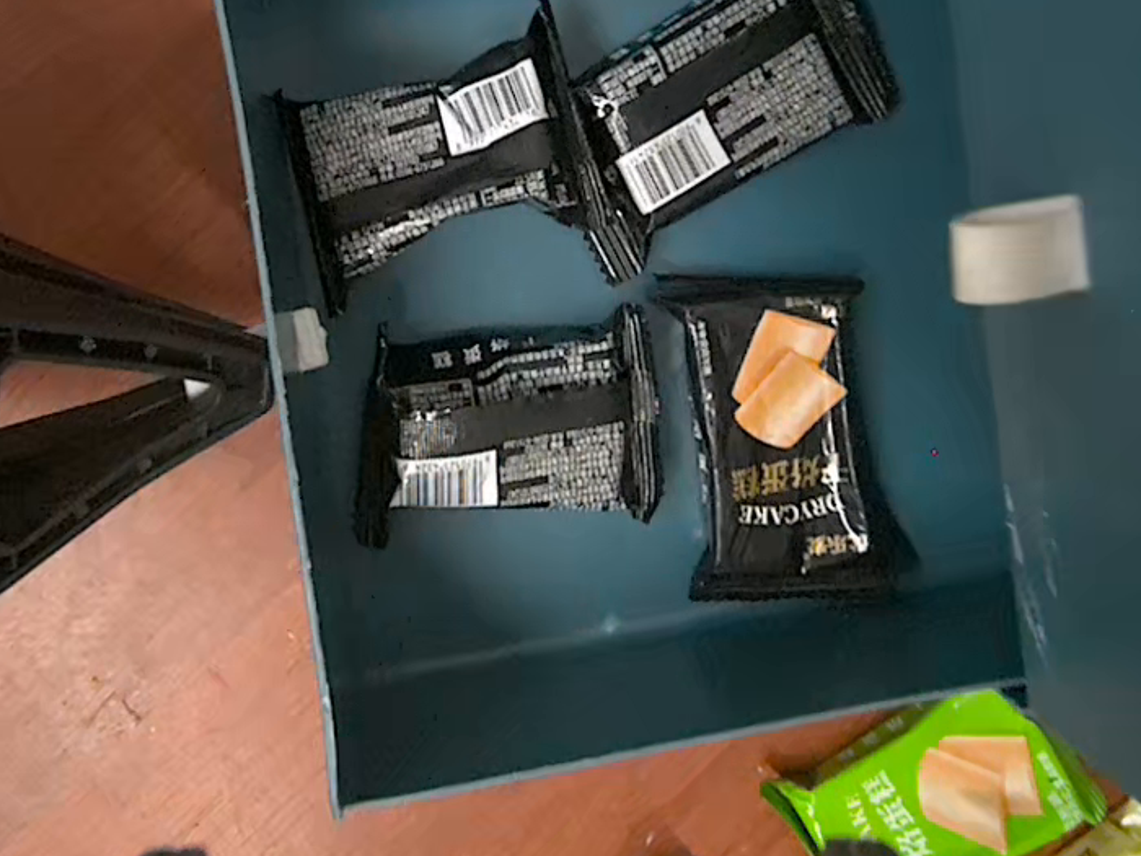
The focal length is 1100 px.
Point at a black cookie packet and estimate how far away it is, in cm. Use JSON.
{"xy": [763, 69], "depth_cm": 29.2}
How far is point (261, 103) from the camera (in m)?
0.277
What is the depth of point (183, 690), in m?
0.295
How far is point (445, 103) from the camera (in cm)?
27.9
